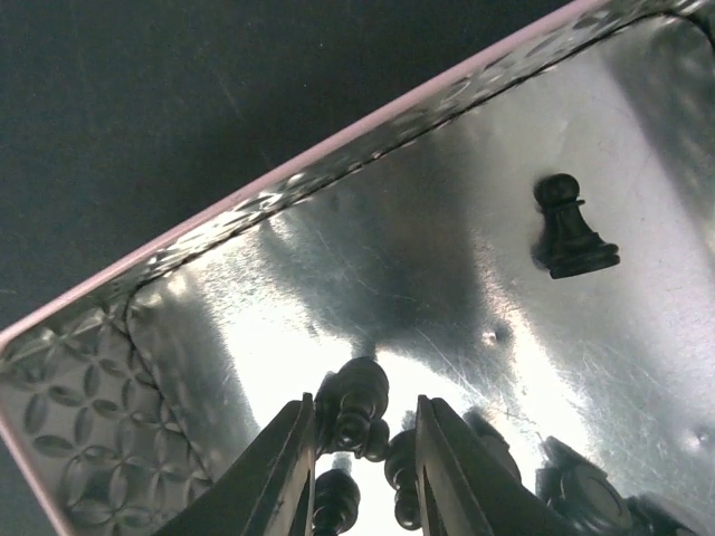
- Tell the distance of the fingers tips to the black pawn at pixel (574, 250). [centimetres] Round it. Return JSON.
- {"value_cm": 6}
